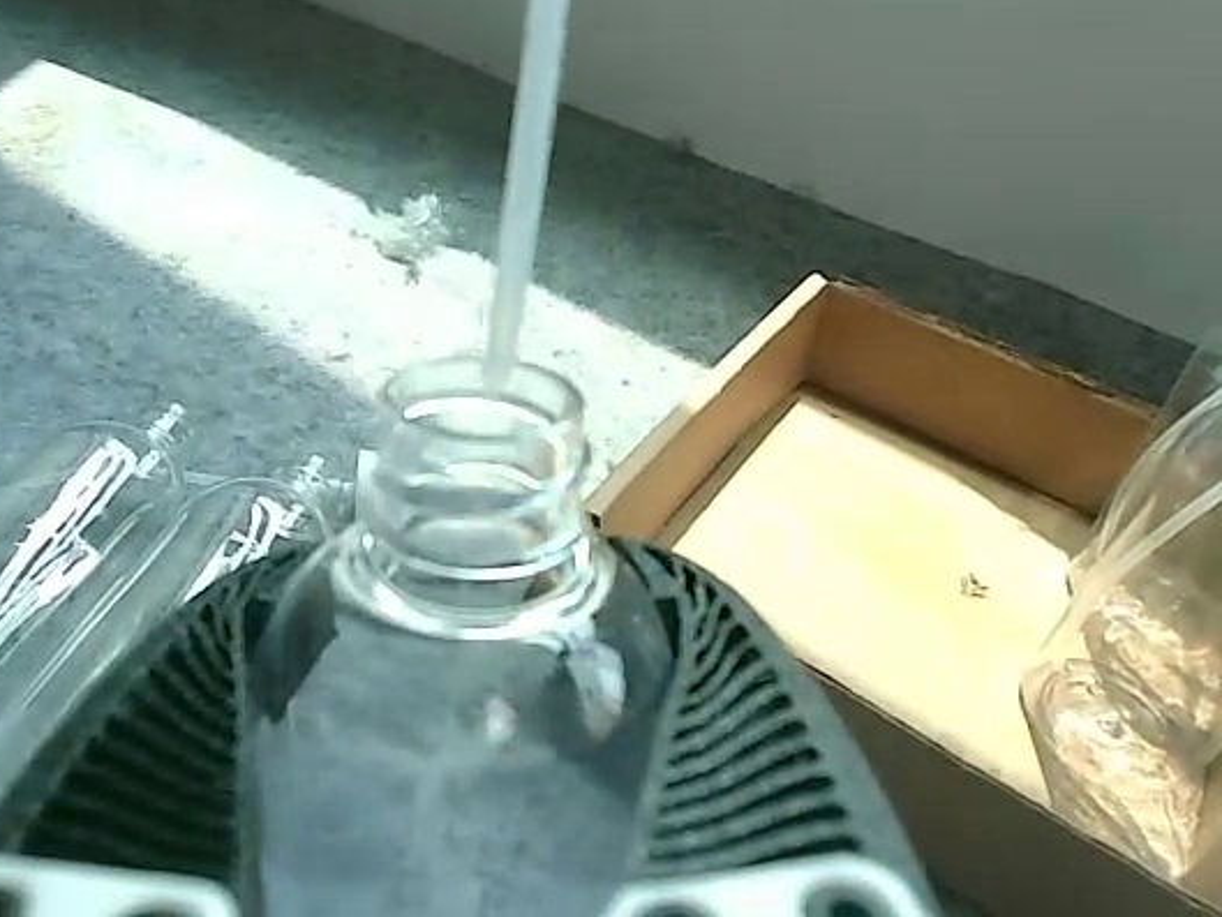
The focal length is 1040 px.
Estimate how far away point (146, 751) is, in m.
0.086
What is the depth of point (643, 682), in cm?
10.3
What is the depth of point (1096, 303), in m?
0.423
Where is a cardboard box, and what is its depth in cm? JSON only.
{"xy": [890, 479], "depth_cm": 32.0}
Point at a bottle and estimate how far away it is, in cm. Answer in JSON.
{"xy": [460, 673], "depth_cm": 10.1}
